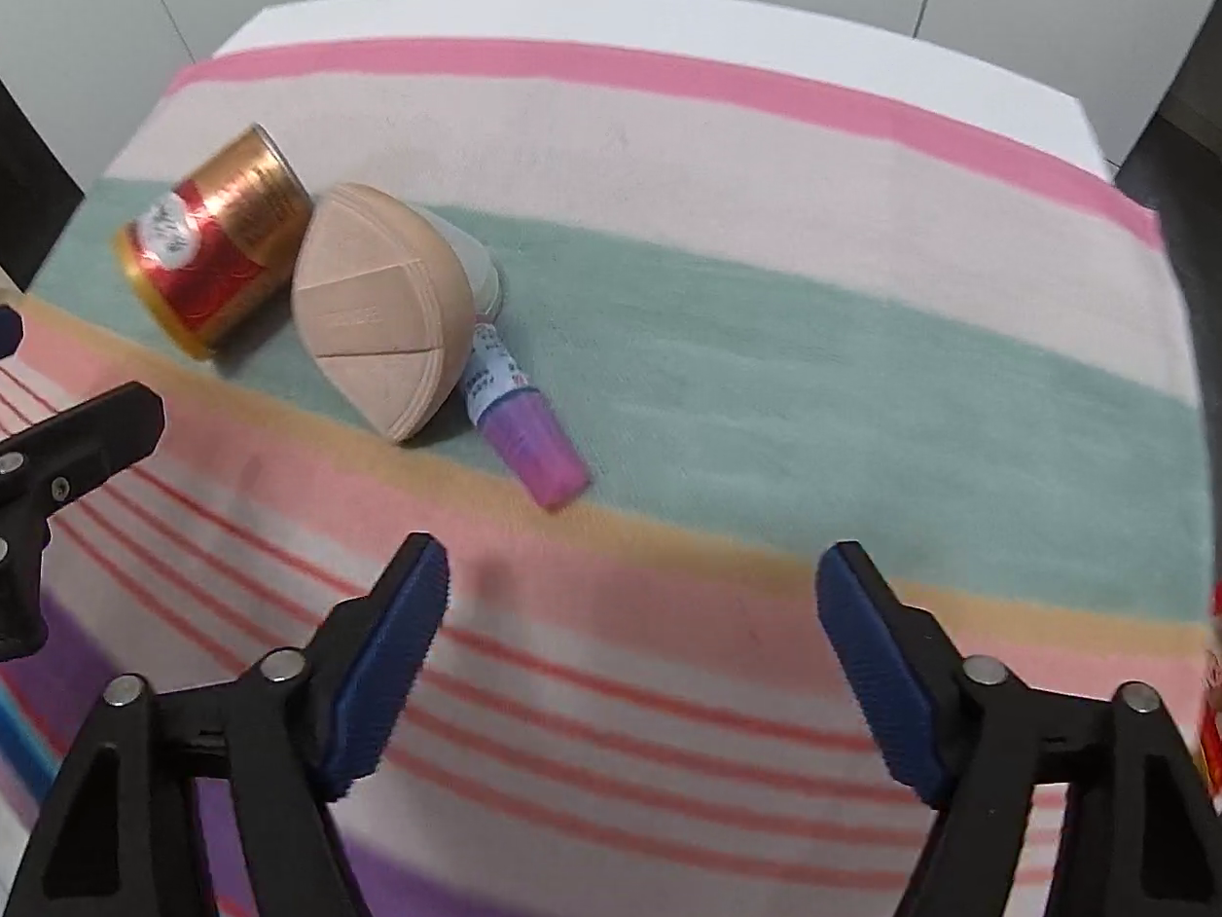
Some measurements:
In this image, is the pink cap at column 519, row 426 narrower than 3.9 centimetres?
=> yes
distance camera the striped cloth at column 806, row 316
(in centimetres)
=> 17.4
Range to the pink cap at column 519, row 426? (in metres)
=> 0.146
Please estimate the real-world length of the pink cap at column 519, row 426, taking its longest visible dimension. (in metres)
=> 0.030
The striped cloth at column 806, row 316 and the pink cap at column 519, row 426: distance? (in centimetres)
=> 9.1
